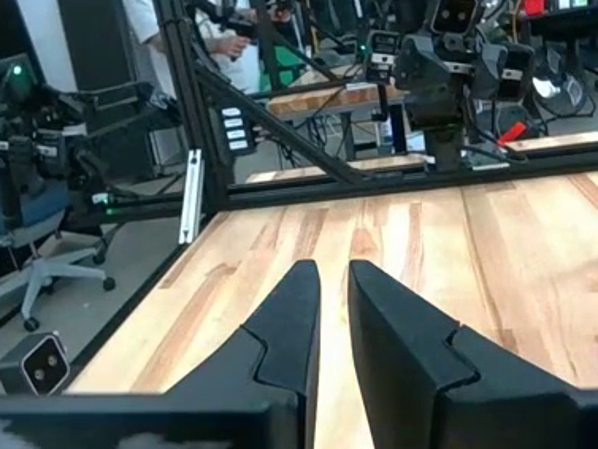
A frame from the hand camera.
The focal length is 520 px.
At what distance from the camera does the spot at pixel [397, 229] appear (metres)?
0.658

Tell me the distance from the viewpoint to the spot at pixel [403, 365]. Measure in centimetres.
7.5

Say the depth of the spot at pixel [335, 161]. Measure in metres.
0.798

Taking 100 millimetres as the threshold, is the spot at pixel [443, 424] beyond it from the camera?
No

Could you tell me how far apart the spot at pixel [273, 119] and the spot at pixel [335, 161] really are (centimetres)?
11.5

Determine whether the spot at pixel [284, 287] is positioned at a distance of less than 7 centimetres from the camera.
No

